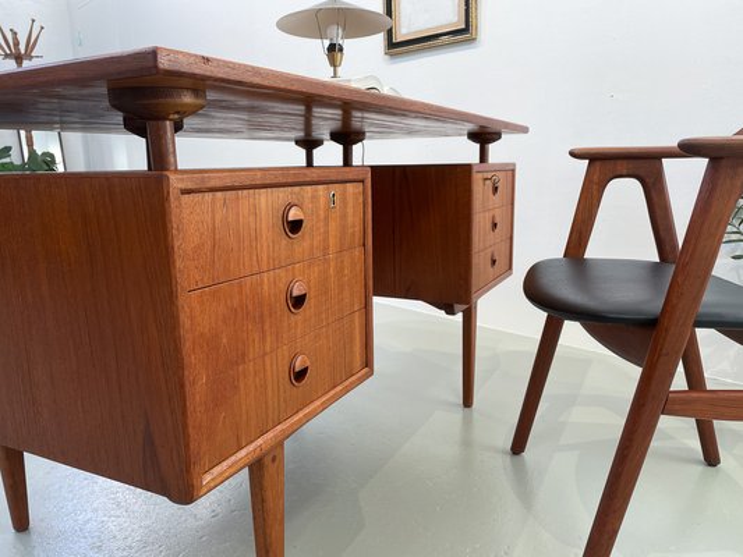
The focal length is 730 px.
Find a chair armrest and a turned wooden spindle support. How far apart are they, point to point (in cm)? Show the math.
Chair armrest: at (627, 153), depth ≈ 163.3 cm
Turned wooden spindle support: at (158, 114), depth ≈ 102.9 cm
Gap in the image plane ≈ 87.0 cm
Depth gap = 163.3 − 102.9 = 60.4 cm
Distance = √(gap in the image plane² + depth gap²) = √(87.0² + 60.4²) = 105.9 cm
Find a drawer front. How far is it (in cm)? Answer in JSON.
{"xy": [265, 229], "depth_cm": 112.7}
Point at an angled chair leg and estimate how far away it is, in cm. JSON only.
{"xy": [537, 382], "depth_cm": 169.3}
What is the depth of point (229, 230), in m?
1.070
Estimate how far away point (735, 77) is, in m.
2.039
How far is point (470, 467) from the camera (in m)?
1.712
